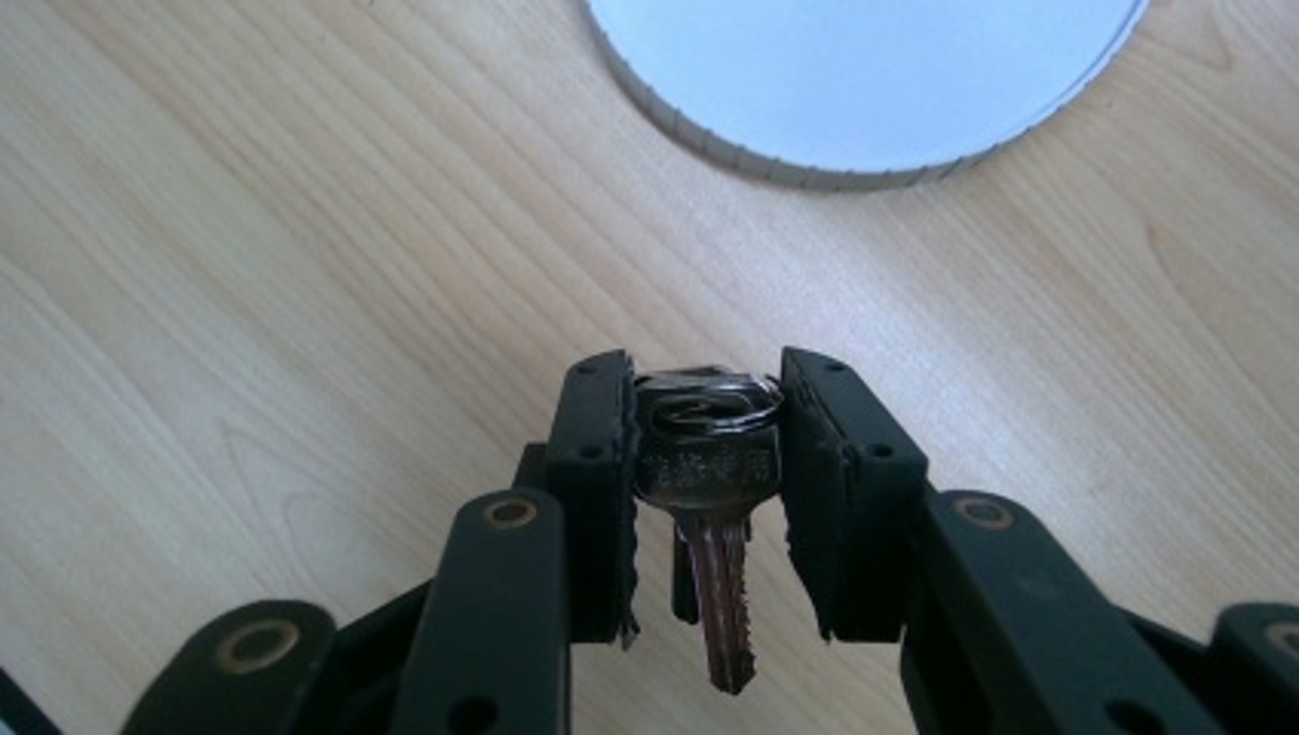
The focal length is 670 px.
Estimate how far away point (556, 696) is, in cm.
4.8
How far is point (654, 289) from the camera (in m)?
0.195
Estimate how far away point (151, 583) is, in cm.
19.9
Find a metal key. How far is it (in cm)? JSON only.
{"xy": [706, 405], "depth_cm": 10.0}
